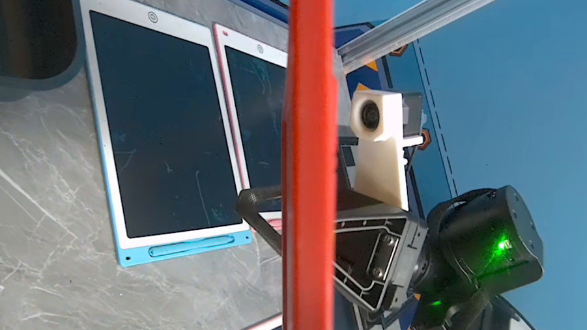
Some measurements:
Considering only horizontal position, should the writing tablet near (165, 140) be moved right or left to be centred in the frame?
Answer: right
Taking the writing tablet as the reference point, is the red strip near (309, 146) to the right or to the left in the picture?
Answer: right
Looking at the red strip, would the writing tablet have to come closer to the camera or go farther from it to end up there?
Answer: closer
